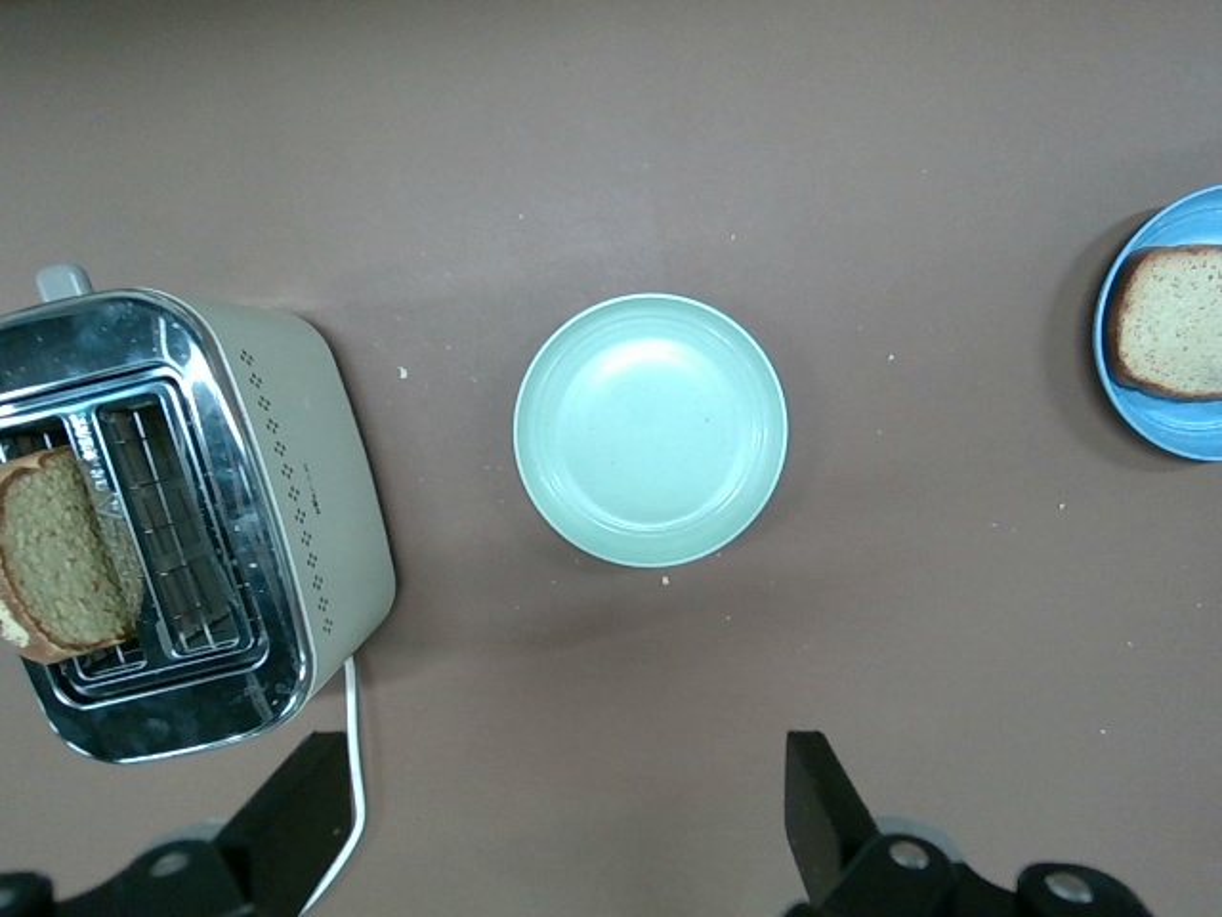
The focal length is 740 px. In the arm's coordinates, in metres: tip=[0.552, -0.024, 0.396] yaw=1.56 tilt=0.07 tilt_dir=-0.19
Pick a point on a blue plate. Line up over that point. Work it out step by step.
Blue plate: at (652, 428)
Where the gripper would land: (610, 467)
Offset right in the image ≈ 0.032 m
Offset up in the image ≈ 0.028 m
Image right, in the arm's axes = (cos(yaw), sin(yaw)) = (cos(1.56), sin(1.56)) = (0.011, 1.000)
Image up, in the arm's axes = (-sin(yaw), cos(yaw)) = (-1.000, 0.011)
Move = offset right × image right + offset up × image up = 0.032 × (0.011, 1.000) + 0.028 × (-1.000, 0.011) = (-0.028, 0.032) m
New position = tip + move = (0.552, -0.024) + (-0.028, 0.032) = (0.524, 0.008) m
Length of the move = √((-0.028)² + 0.032²) = 0.043 m
Lined up already (within 0.02 m)? 0.043 ≥ 0.02, so no
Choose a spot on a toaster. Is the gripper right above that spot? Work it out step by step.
Toaster: at (205, 419)
Where the gripper would land: (610, 467)
Offset right in the image ≈ -0.201 m
Offset up in the image ≈ 0.058 m
Image right, in the arm's axes = (cos(yaw), sin(yaw)) = (cos(1.56), sin(1.56)) = (0.011, 1.000)
Image up, in the arm's axes = (-sin(yaw), cos(yaw)) = (-1.000, 0.011)
Move = offset right × image right + offset up × image up = -0.201 × (0.011, 1.000) + 0.058 × (-1.000, 0.011) = (-0.060, -0.200) m
New position = tip + move = (0.552, -0.024) + (-0.060, -0.200) = (0.492, -0.224) m
Length of the move = √((-0.060)² + (-0.200)²) = 0.209 m
Lined up (within 0.02 m)? 0.209 ≥ 0.02, so no
